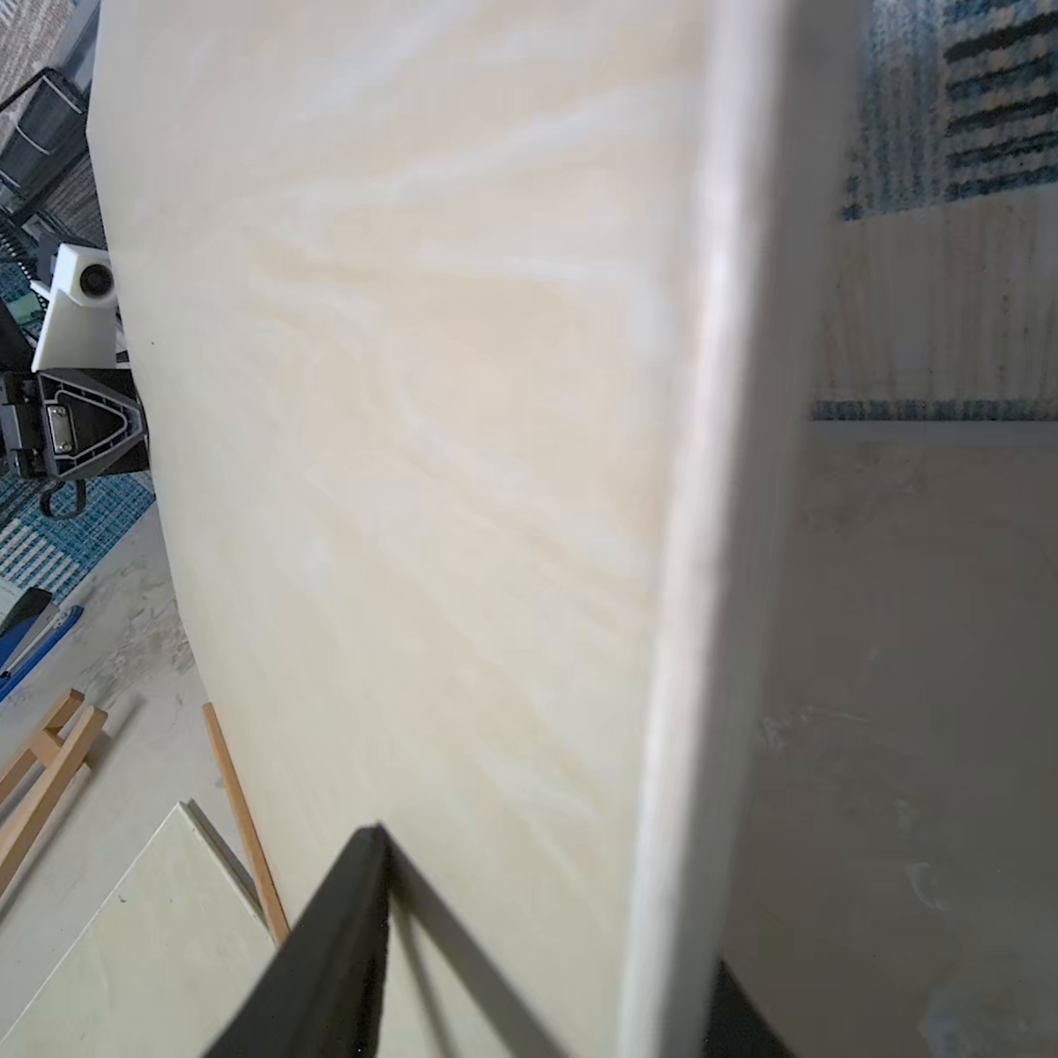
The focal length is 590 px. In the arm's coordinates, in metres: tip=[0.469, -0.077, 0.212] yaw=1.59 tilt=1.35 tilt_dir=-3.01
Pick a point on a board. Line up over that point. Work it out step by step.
Board: at (437, 458)
Where the gripper would land: (498, 863)
Offset right in the image ≈ 0.026 m (measured in the arm's xy plane; from this camera angle, the point appears left of the landing spot)
Offset up in the image ≈ 0.007 m
Image right, in the arm's axes = (cos(yaw), sin(yaw)) = (cos(1.59), sin(1.59)) = (-0.019, 1.000)
Image up, in the arm's axes = (-sin(yaw), cos(yaw)) = (-1.000, -0.019)
Move = offset right × image right + offset up × image up = 0.026 × (-0.019, 1.000) + 0.007 × (-1.000, -0.019) = (-0.007, 0.026) m
Target = tip + move = (0.469, -0.077) + (-0.007, 0.026) = (0.462, -0.051) m
Distance to move = √((-0.007)² + 0.026²) = 0.027 m
Already lined up (within 0.02 m)? 0.027 ≥ 0.02, so no
